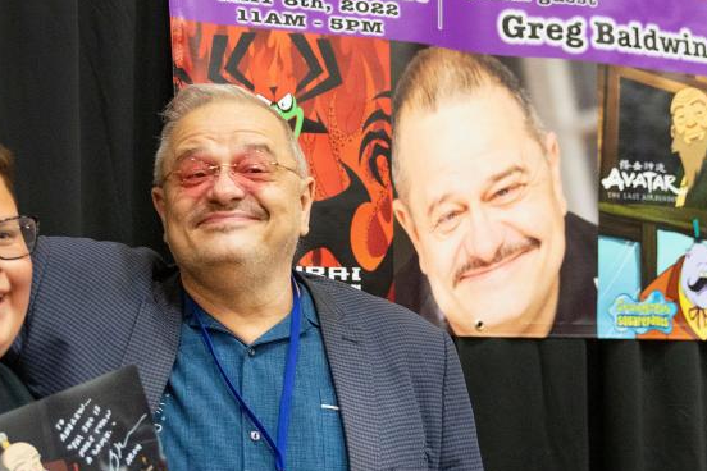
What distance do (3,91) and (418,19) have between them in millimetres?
977

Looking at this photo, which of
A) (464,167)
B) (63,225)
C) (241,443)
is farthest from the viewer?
(464,167)

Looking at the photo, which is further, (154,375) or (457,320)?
(457,320)

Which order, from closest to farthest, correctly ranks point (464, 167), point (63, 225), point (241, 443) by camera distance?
point (241, 443) → point (63, 225) → point (464, 167)

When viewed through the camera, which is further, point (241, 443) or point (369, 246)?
point (369, 246)

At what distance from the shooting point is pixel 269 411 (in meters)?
1.64

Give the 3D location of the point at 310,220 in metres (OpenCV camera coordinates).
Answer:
(-0.10, -0.03, 2.31)

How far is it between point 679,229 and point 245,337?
145 centimetres

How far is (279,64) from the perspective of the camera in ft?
7.61

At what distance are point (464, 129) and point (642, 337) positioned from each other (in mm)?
714

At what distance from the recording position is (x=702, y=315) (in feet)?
8.88

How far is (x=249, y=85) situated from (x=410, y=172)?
0.44 metres

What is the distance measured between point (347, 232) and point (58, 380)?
0.95 metres

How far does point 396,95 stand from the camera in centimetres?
242

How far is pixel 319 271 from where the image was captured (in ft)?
7.60

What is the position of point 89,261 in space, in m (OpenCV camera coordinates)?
(-0.45, 0.04, 1.70)

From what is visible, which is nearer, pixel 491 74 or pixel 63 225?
pixel 63 225

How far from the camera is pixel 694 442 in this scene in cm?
265

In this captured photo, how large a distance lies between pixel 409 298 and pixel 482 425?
37cm

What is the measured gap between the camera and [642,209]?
2.68 meters

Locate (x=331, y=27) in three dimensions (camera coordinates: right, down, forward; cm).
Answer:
(-5, -48, 238)

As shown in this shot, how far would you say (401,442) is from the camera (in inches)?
66.0

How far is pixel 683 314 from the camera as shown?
2.69 metres
